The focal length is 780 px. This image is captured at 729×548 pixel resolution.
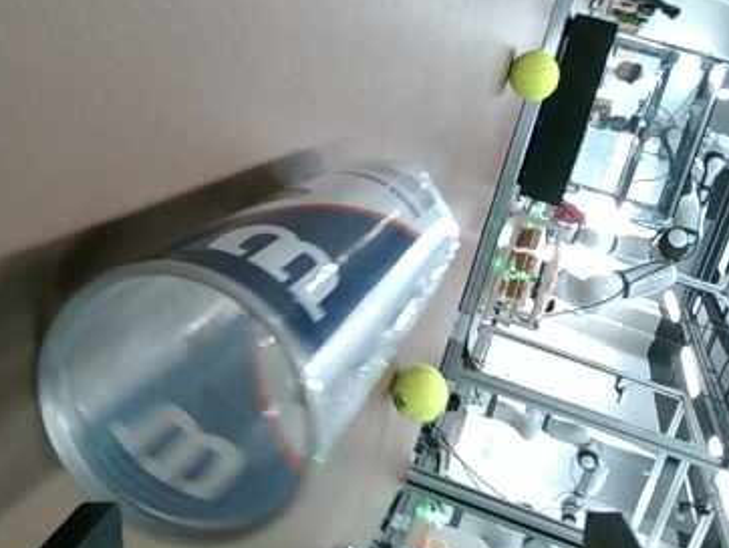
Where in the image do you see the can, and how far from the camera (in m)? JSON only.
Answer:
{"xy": [248, 353], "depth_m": 0.243}

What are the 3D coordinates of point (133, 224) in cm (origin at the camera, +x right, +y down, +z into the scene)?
(-6.6, -1.4, 22.7)

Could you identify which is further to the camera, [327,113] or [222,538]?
[327,113]

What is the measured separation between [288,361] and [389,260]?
75mm

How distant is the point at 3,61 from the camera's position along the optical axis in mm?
156

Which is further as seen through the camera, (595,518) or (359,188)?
(359,188)

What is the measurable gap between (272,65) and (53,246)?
122mm

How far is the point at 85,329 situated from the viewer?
0.679ft

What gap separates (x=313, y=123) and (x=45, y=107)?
0.184 meters

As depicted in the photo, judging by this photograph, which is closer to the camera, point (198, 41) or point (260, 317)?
point (260, 317)

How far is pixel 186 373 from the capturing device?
23.8 cm

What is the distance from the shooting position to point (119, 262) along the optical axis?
227 millimetres

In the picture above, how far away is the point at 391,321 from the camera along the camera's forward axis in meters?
0.265

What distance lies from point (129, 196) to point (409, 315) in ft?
0.373

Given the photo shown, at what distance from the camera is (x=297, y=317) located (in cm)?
20.6

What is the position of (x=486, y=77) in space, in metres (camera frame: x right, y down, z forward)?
(0.133, -0.213, 0.837)

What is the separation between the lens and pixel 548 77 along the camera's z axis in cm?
104.3

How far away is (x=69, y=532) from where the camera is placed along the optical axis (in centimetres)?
13.9
